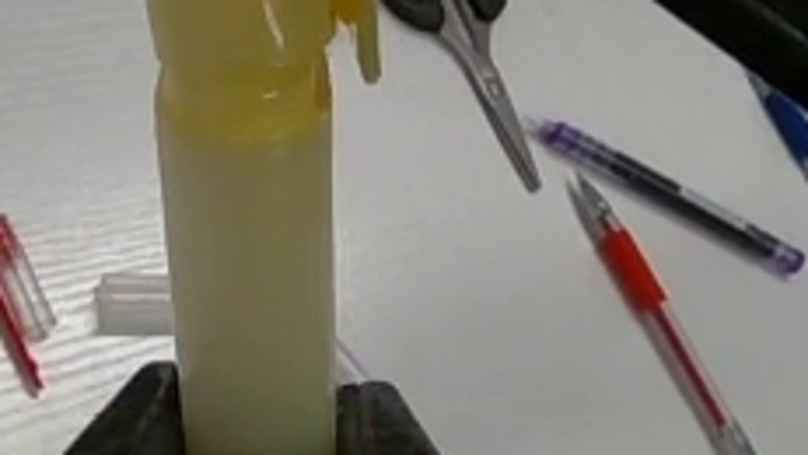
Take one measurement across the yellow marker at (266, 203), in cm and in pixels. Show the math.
Physical size ~ 1.3 cm
Edge pixels: (166, 216), (329, 195)
Size in the image = sqrt((329 - 166)**2 + (216 - 195)**2) = 164 px
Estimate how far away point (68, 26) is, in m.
0.420
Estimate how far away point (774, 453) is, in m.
0.472
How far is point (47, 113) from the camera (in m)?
0.404
